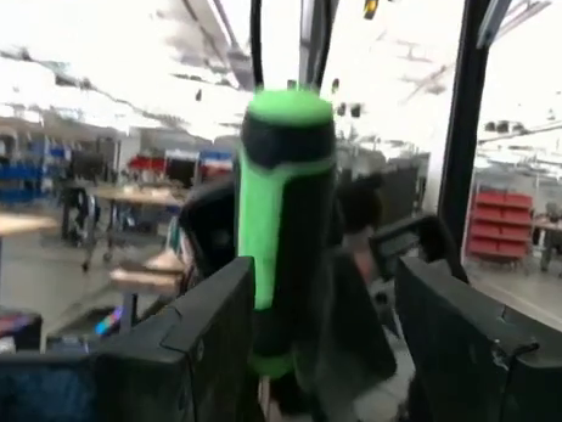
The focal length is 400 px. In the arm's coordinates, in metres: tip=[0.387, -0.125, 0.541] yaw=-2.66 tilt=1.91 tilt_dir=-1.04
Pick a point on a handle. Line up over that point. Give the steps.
Handle: pixel (282, 228)
Going straight down, the gripper lands at: (330, 274)
Offset right in the picture: about -0.015 m
Offset up in the picture: about 0.007 m
Picture right, in the arm's axes = (cos(yaw), sin(yaw)) = (cos(-2.66), sin(-2.66)) = (-0.886, -0.463)
Picture up, in the arm's axes = (-sin(yaw), cos(yaw)) = (0.463, -0.886)
Move = offset right * picture right + offset up * picture up = -0.015 * (-0.886, -0.463) + 0.007 * (0.463, -0.886) = (0.017, 0.001) m
New position = tip + move = (0.387, -0.125) + (0.017, 0.001) = (0.404, -0.124) m
Distance to move = sqrt(0.017^2 + 0.001^2) = 0.017 m
Lined up already (within 0.02 m)? 0.017 < 0.02, so yes
